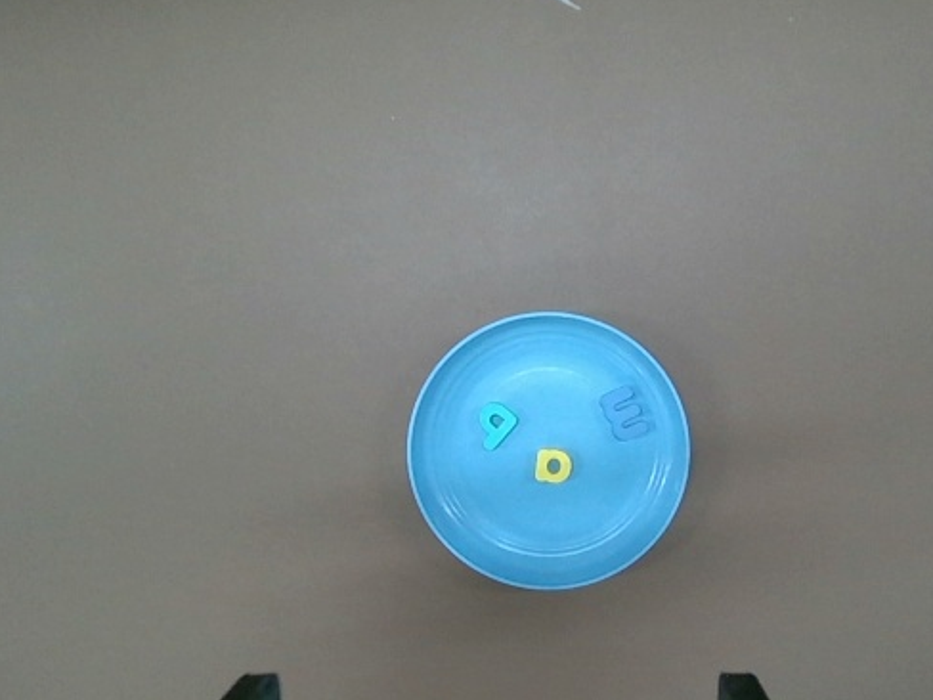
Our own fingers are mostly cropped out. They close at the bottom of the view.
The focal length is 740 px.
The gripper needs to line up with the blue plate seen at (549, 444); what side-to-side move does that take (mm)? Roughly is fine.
I'd say 10 mm to the right.

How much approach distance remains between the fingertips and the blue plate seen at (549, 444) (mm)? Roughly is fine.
Around 373 mm to go.

